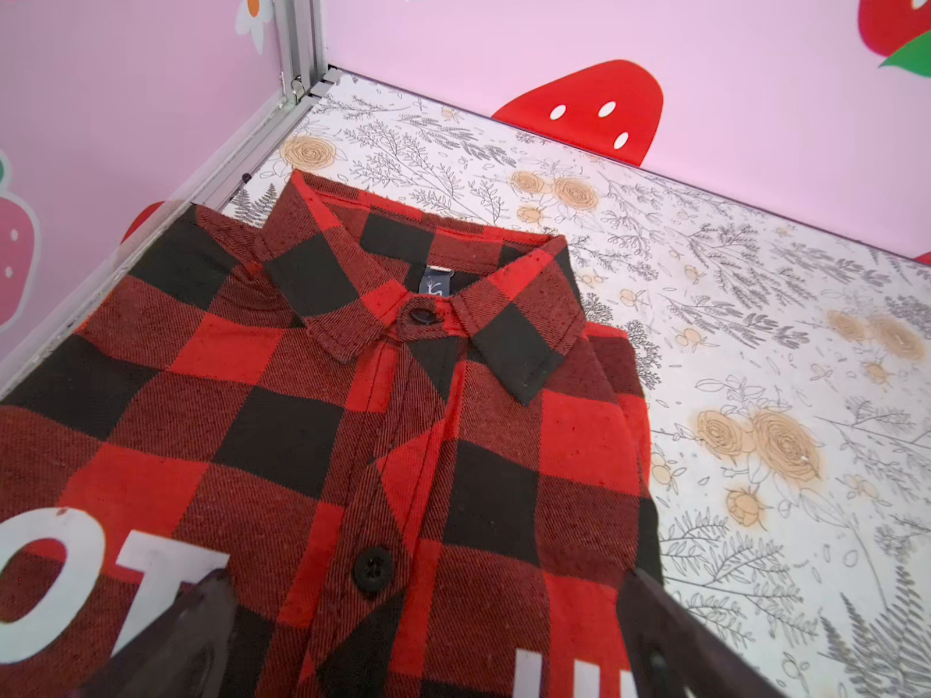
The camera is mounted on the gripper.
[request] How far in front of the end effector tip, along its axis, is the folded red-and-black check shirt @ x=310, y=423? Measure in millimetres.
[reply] 69
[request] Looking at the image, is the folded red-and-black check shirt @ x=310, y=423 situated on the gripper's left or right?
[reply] left
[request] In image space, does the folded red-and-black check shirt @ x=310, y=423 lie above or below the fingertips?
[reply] above
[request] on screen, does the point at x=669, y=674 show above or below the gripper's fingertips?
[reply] below
